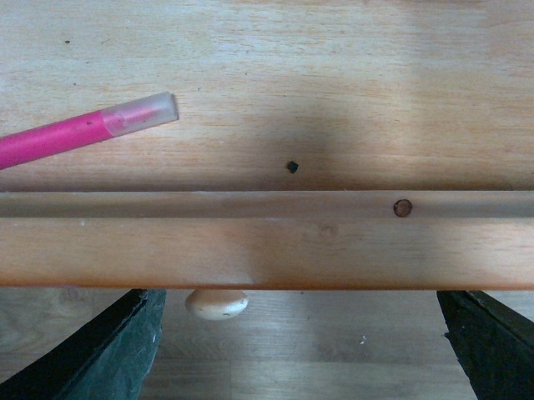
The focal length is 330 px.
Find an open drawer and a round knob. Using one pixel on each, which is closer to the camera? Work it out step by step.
Open drawer: pixel (267, 242), depth ≈ 6.7 cm
Round knob: pixel (218, 303), depth ≈ 12.3 cm
Compare the depths: 6.7 < 12.3
Closer: open drawer
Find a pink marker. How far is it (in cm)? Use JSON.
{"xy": [84, 131], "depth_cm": 16.0}
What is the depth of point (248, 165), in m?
0.163
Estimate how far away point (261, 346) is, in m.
0.439
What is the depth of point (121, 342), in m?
0.074
